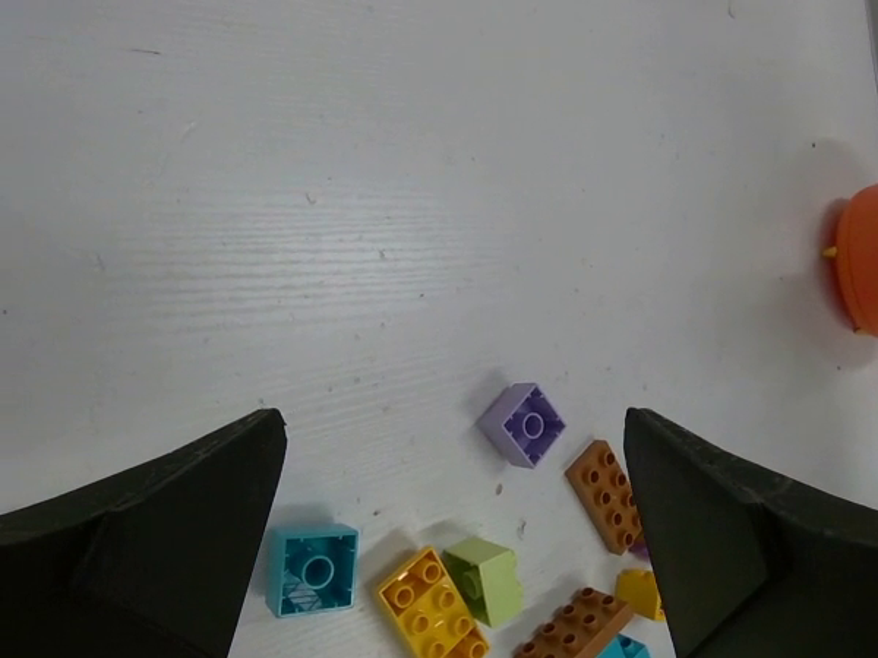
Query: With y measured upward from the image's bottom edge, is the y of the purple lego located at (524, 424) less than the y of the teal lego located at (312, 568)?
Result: no
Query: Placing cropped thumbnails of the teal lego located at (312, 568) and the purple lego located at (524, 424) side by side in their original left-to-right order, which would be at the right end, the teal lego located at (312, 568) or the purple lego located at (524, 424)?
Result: the purple lego
